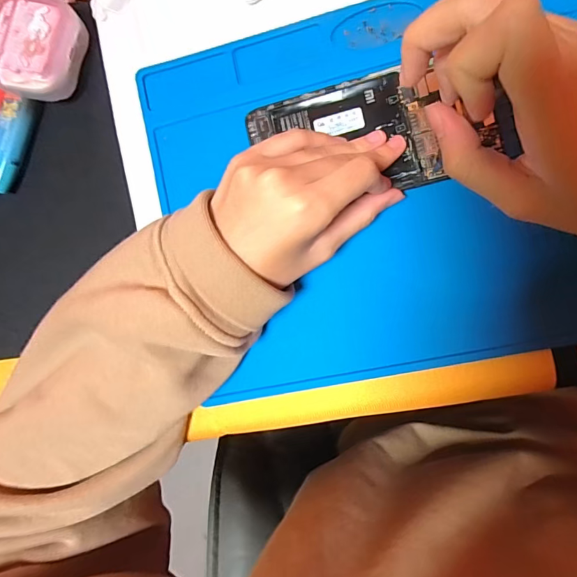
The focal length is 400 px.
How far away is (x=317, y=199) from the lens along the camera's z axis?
178 millimetres

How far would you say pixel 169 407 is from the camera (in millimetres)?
239

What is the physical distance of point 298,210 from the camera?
17.8 cm

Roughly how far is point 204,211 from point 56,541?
21.3cm

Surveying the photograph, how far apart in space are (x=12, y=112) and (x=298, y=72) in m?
0.198

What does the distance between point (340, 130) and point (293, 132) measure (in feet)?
0.131

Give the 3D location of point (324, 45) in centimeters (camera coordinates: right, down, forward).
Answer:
(2.4, -15.5, 23.8)

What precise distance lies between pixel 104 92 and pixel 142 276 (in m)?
0.151

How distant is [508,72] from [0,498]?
0.324 meters

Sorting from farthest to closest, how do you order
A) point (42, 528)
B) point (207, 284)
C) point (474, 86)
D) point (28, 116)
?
point (28, 116) → point (42, 528) → point (207, 284) → point (474, 86)

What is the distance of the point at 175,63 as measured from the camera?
26.5 centimetres

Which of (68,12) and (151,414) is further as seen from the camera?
(68,12)

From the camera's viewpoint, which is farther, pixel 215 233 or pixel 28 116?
pixel 28 116

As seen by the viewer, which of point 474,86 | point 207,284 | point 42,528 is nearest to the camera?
point 474,86

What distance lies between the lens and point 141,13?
273 mm

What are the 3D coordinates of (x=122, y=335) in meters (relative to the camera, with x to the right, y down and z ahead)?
(-0.080, 0.022, 0.215)

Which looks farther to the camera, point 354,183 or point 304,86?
point 304,86

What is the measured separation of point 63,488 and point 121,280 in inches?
5.00

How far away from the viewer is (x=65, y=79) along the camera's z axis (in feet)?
0.894

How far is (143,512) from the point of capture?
12.22 inches

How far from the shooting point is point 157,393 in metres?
0.228

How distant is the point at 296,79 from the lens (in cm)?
24.8

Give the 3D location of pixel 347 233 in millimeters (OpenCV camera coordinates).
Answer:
(35, -32, 218)
